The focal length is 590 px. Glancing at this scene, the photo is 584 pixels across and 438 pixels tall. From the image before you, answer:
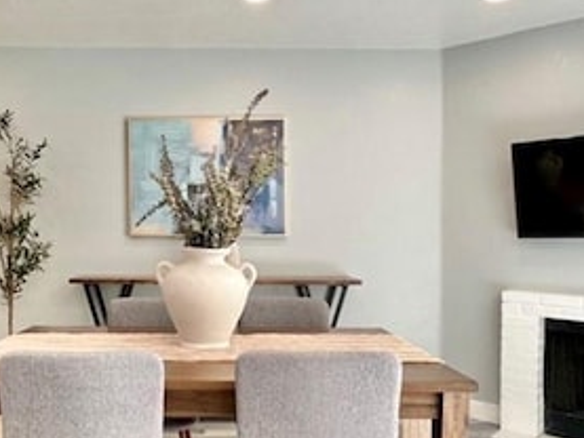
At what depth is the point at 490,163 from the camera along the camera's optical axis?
408 cm

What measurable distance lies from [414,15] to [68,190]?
2.48 metres

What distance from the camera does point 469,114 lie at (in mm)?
4166

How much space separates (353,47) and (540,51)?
115cm

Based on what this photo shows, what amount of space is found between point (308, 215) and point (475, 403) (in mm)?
1660

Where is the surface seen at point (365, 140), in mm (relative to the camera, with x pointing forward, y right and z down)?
(4220, 482, -542)

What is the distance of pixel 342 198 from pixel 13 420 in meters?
2.97

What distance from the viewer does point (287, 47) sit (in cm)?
413

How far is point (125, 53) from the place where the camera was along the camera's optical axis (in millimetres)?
4047

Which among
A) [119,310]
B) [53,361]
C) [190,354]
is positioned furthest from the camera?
[119,310]

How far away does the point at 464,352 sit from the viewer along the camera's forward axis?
4136 mm

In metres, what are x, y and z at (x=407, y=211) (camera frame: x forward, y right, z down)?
(4.25, 0.77, -0.05)

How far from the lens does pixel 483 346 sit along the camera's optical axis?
13.3 ft

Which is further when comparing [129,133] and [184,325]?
[129,133]

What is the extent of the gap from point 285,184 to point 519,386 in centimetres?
192

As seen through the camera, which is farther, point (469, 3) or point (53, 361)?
point (469, 3)

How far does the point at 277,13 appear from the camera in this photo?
3475 millimetres

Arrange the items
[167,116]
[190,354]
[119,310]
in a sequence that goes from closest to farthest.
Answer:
[190,354]
[119,310]
[167,116]

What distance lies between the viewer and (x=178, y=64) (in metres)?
4.08

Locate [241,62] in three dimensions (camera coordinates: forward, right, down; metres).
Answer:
(4.12, -0.37, -1.08)

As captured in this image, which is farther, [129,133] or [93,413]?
[129,133]

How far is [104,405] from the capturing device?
59.5 inches

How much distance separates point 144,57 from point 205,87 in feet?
1.55
